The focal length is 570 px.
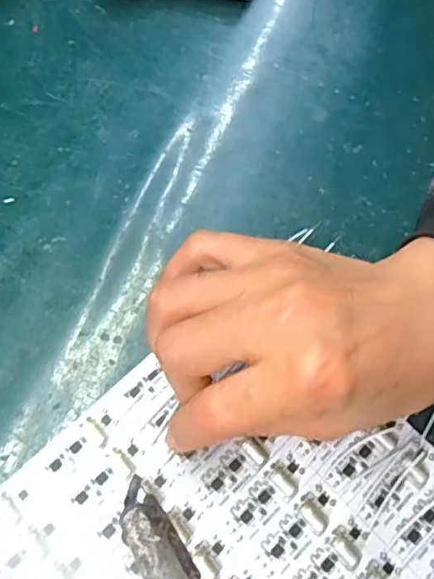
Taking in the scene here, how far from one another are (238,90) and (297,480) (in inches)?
8.63

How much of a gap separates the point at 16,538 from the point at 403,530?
16.3 cm

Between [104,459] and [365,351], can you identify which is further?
[104,459]

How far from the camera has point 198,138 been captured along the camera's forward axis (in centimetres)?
32.4

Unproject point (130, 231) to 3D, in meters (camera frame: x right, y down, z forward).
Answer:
(-0.046, -0.031, 0.299)

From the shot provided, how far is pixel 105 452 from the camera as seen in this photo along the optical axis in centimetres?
25.5

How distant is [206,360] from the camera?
0.687 ft

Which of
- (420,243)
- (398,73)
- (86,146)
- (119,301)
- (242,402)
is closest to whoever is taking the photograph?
(242,402)

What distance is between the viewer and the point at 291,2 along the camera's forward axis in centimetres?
36.6

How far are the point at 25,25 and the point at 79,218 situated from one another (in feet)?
0.477

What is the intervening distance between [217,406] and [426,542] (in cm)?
11.7

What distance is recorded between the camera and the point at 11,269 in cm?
28.6

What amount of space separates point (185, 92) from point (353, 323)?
0.198 metres

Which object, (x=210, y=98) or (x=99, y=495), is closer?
(x=99, y=495)

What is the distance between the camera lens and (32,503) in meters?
0.245

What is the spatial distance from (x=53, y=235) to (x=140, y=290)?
0.056 meters

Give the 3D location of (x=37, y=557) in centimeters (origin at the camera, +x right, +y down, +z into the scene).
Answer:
(-7.4, 11.0, 23.8)

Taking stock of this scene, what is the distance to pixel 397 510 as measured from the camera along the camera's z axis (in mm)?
255

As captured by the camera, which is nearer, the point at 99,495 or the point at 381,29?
the point at 99,495

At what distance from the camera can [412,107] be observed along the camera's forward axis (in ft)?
1.119

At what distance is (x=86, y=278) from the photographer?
0.287 meters

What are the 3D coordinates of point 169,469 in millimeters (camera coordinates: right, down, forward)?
(-21, 79, 255)

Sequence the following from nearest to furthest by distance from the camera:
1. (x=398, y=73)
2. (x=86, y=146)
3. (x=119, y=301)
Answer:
(x=119, y=301)
(x=86, y=146)
(x=398, y=73)
